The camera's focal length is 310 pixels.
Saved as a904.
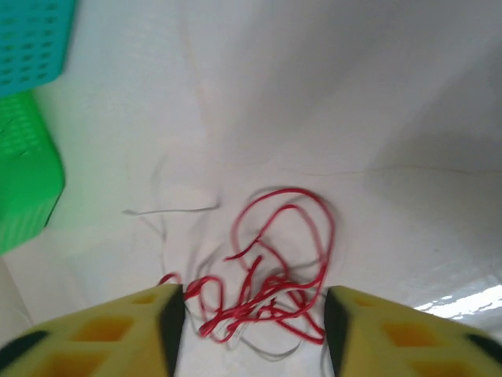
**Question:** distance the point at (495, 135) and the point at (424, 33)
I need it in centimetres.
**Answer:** 3.8 centimetres

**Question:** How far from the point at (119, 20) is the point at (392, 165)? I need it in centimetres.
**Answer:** 18.9 centimetres

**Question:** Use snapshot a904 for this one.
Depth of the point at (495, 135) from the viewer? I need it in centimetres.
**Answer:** 9.3 centimetres

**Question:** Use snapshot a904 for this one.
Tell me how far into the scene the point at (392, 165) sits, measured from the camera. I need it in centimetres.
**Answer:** 11.5 centimetres

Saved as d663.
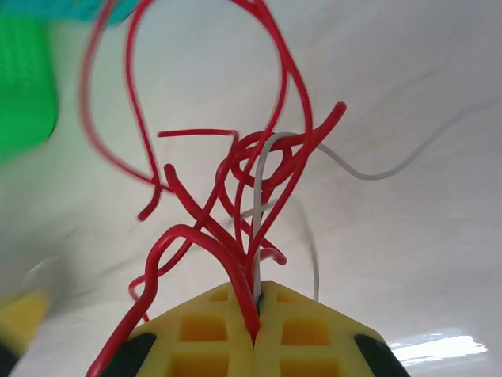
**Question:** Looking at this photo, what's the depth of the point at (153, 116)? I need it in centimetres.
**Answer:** 23.2 centimetres

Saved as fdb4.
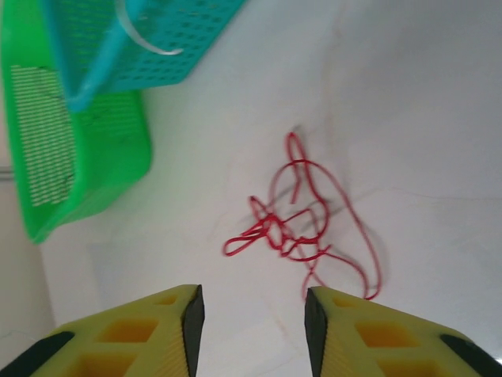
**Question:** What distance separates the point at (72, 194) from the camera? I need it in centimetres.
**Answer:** 29.8 centimetres

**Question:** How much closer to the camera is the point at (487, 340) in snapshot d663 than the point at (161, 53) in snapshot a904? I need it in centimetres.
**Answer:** 3.8 centimetres

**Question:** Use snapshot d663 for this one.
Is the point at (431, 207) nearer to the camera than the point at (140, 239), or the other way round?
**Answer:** the point at (431, 207)

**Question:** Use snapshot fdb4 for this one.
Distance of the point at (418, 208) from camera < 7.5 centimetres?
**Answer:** no

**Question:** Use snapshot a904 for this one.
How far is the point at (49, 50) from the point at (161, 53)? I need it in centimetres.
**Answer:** 11.8 centimetres

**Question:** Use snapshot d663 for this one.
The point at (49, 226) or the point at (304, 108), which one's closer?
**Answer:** the point at (304, 108)

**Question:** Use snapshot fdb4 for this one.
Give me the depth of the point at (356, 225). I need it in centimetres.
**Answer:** 20.6 centimetres

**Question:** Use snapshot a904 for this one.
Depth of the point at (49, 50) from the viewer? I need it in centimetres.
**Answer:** 23.4 centimetres

